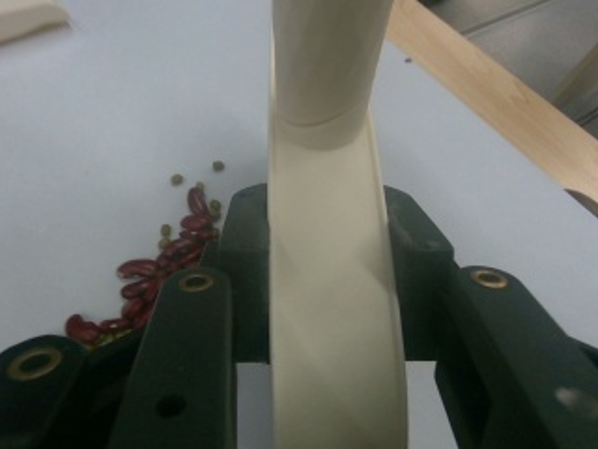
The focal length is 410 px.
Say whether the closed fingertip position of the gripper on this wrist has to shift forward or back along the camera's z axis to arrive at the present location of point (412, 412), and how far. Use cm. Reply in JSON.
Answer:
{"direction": "forward", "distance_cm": 4.9}

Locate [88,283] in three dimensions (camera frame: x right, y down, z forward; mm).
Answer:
(-85, 24, 162)

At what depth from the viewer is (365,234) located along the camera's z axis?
3.36 inches

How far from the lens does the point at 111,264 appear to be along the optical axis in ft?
0.551

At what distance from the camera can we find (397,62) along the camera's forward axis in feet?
0.922

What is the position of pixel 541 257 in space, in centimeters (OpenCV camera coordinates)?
(12.8, 1.7, 21.8)

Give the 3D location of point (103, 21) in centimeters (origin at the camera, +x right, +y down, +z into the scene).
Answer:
(-11.9, -12.4, 24.4)

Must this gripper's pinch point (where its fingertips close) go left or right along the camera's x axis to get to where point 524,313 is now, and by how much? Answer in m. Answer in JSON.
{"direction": "right", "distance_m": 0.029}

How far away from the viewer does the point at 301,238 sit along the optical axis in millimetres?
85

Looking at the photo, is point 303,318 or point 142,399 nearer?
point 142,399

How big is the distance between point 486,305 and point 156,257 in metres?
0.141

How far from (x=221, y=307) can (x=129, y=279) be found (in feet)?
0.377

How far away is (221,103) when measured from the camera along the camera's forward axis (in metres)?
0.228

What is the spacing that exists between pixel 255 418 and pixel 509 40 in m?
1.996

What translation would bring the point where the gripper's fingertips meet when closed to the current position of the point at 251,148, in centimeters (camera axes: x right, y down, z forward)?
(-3.1, -4.7, 10.3)

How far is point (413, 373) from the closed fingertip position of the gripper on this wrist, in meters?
0.091

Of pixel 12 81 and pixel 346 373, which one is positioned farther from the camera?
pixel 12 81

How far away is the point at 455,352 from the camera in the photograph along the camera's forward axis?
73 mm

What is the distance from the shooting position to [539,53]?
67.28 inches

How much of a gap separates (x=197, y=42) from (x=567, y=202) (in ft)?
0.804

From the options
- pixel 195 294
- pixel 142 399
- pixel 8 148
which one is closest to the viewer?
pixel 142 399

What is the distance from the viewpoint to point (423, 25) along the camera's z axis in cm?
34.2

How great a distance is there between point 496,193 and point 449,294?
0.184m

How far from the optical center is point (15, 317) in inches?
5.92

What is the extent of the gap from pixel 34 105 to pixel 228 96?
0.100 metres

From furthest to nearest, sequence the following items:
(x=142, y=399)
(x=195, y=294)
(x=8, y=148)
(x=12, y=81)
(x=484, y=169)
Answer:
(x=484, y=169)
(x=12, y=81)
(x=8, y=148)
(x=195, y=294)
(x=142, y=399)
